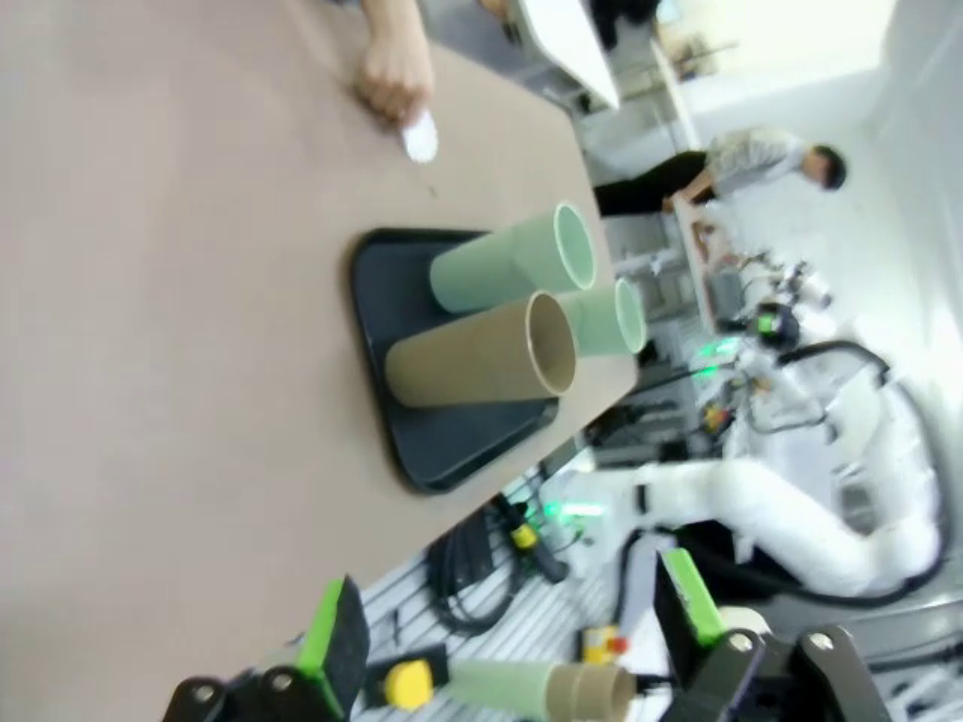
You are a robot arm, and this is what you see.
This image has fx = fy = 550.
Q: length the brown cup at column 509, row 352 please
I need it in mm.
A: approx. 166 millimeters
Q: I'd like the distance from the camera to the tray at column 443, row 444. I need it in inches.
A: approx. 21.5 inches
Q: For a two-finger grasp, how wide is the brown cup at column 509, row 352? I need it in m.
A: approx. 0.072 meters
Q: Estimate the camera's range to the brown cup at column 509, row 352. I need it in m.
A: approx. 0.412 meters
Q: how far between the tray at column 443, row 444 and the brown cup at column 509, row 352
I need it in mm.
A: approx. 171 millimeters
